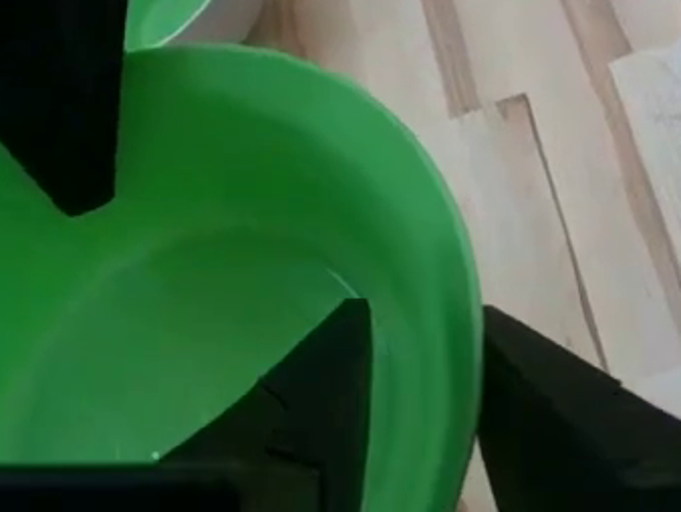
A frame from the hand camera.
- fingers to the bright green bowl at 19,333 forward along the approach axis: 3 cm
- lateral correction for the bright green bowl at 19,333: left
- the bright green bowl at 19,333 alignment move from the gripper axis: left: 9 cm / down: 2 cm
